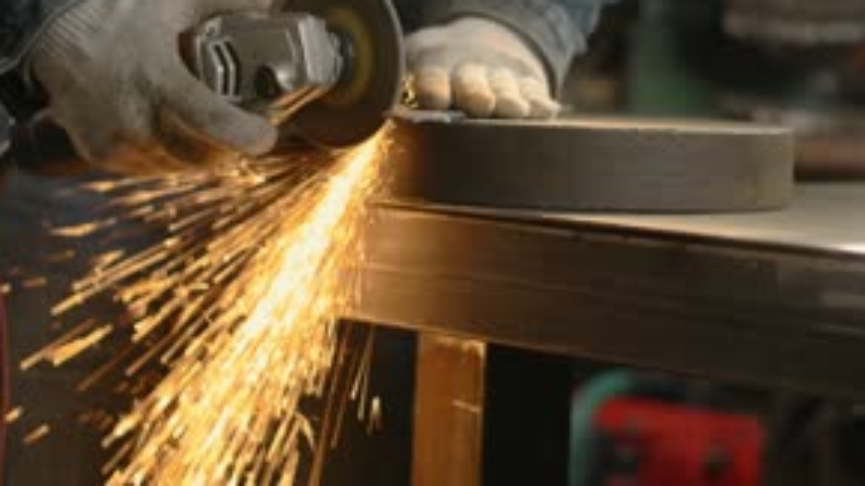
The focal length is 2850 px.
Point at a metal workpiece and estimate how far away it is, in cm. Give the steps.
Location: (595, 165)
Endpoints: (395, 159), (791, 168)
Size in pixels = √((791 - 395)² + (168 - 159)²) = 396 px
True size ≈ 26.1 cm
Distance = focal length × true size / size in pixels = 2850 × 26.1 / 396 = 187.8 cm
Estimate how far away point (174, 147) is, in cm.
191.5
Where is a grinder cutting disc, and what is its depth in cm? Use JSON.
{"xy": [362, 55], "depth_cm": 189.0}
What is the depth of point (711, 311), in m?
1.693
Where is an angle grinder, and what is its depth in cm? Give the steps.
Location: (281, 70)
Endpoints: (13, 150), (401, 31)
Size in pixels = √((401 - 13)² + (150 - 31)²) = 406 px
True size ≈ 26.9 cm
Distance = focal length × true size / size in pixels = 2850 × 26.9 / 406 = 188.8 cm
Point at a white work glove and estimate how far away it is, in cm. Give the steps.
Location: (147, 79)
Endpoints: (37, 40), (275, 129)
Size in pixels = √((275 - 37)² + (129 - 40)²) = 254 px
True size ≈ 17.1 cm
Distance = focal length × true size / size in pixels = 2850 × 17.1 / 254 = 191.9 cm
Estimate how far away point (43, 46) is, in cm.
196.0
